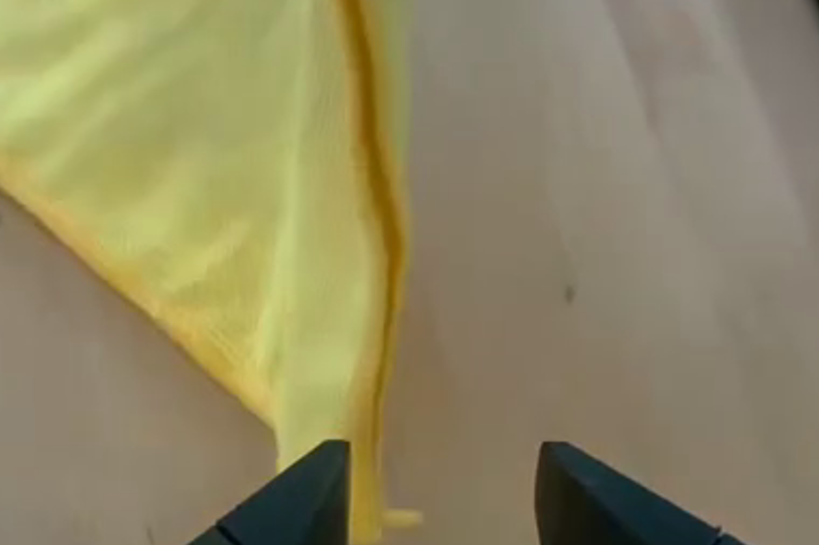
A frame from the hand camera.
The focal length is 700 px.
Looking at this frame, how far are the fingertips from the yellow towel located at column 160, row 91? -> Something like 149 mm.
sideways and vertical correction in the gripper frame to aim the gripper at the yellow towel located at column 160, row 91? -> The gripper should go 75 mm left and 58 mm up.
